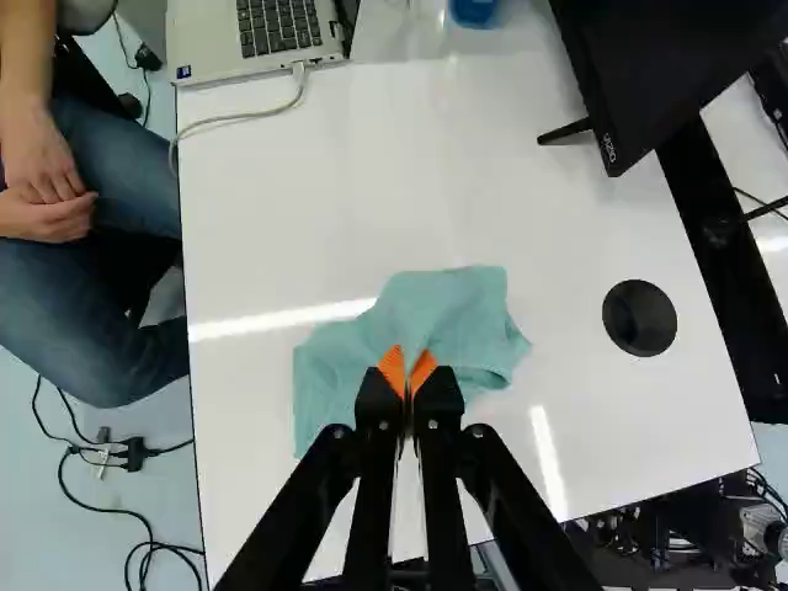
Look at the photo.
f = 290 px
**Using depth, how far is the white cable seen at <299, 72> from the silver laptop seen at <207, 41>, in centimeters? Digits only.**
13.0

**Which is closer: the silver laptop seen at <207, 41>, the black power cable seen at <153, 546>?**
silver laptop

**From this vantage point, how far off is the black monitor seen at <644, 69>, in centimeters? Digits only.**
26.1

